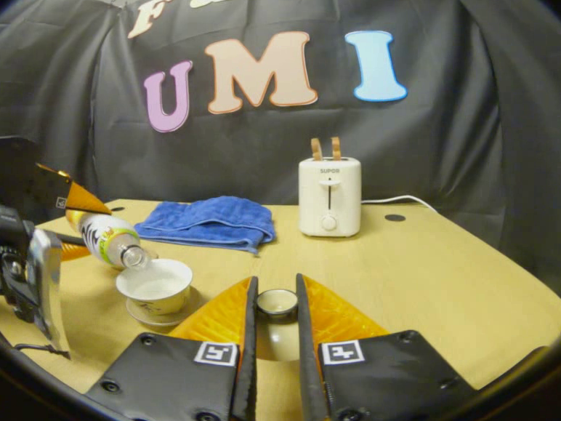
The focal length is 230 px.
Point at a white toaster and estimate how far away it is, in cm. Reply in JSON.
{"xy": [328, 177], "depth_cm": 44.9}
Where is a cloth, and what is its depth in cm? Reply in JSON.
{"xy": [224, 222], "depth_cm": 47.9}
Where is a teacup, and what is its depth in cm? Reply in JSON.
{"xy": [153, 286], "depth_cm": 19.9}
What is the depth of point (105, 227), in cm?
20.5
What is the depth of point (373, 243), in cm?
43.0
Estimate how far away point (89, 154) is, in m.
0.857
